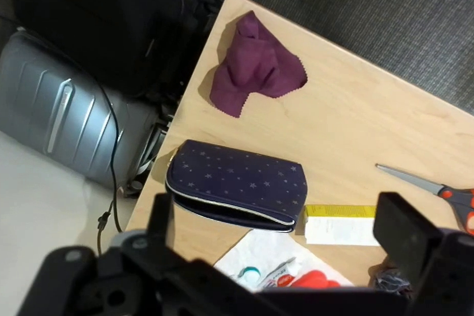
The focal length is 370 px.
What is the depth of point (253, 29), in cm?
43.1
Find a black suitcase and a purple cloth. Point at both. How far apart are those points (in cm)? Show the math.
Black suitcase: pixel (130, 29), depth ≈ 99.7 cm
Purple cloth: pixel (259, 68), depth ≈ 44.6 cm
Difference in the image plane ≈ 36.7 cm
Depth difference = 99.7 − 44.6 = 55.1 cm
Straight-line distance = √(difference in the image plane² + depth difference²) = √(36.7² + 55.1²) = 66.2 cm
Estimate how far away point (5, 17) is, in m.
1.188
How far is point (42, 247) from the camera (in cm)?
103.9
